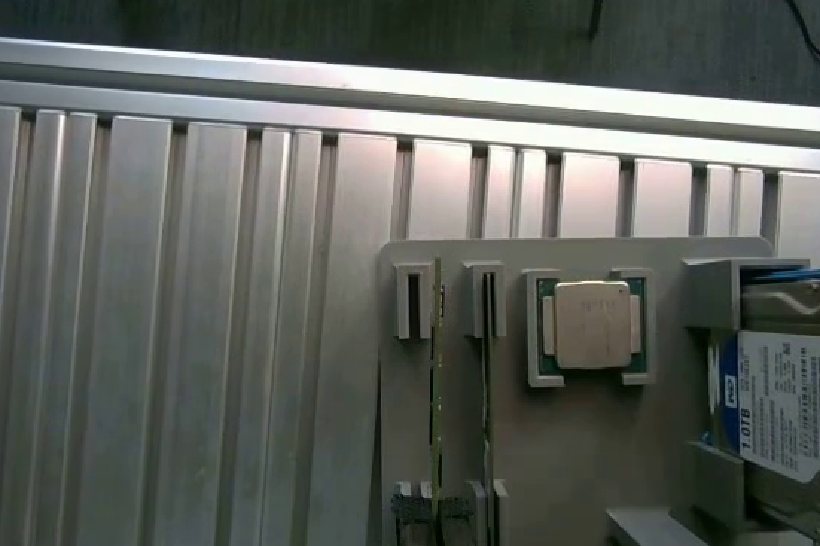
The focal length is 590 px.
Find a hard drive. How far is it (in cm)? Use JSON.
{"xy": [805, 409], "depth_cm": 22.5}
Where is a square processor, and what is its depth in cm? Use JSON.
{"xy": [590, 325], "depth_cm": 28.7}
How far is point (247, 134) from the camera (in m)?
0.311
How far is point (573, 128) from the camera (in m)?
0.312
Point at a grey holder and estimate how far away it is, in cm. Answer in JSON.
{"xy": [584, 453], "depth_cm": 30.0}
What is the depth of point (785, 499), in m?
0.240
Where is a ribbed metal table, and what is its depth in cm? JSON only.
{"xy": [151, 347], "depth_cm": 30.5}
